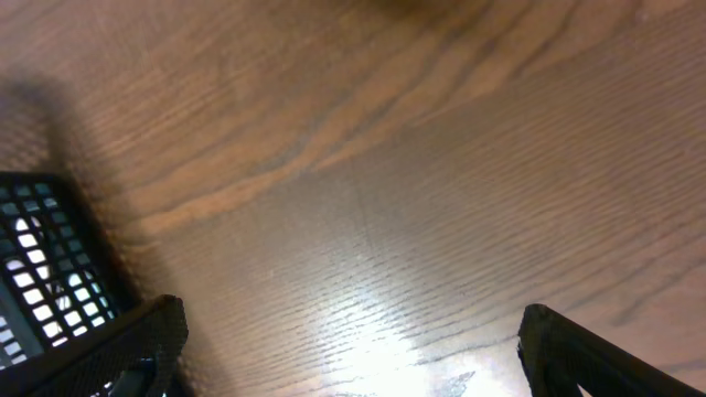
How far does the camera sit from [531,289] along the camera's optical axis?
9.68 inches

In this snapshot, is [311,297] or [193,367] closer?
[311,297]

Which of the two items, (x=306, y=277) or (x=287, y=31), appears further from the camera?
(x=306, y=277)

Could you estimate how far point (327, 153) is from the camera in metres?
0.255

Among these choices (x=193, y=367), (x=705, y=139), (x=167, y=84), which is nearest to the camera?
(x=705, y=139)

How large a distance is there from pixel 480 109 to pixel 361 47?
0.089 metres

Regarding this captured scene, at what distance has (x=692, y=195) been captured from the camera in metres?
0.221

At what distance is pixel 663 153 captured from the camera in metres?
0.220

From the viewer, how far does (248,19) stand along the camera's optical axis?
0.249 meters

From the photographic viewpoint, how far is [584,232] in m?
0.235

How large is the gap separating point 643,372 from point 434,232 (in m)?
0.190

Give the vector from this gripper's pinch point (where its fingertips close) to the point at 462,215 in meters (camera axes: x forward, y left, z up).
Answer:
(0.151, -0.078, 0.022)

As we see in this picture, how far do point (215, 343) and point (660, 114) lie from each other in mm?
355

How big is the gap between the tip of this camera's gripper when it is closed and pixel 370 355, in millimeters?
199

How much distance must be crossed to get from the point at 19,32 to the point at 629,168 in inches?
17.88

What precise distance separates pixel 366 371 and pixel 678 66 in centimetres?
28.8

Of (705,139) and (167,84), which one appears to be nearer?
(705,139)

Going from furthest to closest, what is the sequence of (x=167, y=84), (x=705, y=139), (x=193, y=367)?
1. (x=193, y=367)
2. (x=167, y=84)
3. (x=705, y=139)

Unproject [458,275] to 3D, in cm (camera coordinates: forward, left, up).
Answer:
(25.3, -7.7, -5.5)

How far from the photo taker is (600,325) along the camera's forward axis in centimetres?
24.2

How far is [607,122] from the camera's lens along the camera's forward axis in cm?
22.3

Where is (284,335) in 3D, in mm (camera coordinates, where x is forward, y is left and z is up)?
(282, 52, -110)

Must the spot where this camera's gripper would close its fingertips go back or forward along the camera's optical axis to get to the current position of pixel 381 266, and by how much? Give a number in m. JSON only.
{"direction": "forward", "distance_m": 0.166}

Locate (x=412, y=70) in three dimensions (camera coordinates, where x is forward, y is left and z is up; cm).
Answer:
(23.7, -4.1, 8.4)

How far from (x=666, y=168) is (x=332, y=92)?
0.218 m

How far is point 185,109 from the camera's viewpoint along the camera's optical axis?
0.876ft

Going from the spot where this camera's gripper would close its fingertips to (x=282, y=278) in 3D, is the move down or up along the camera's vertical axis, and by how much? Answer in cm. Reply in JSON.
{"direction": "down", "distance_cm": 2.8}
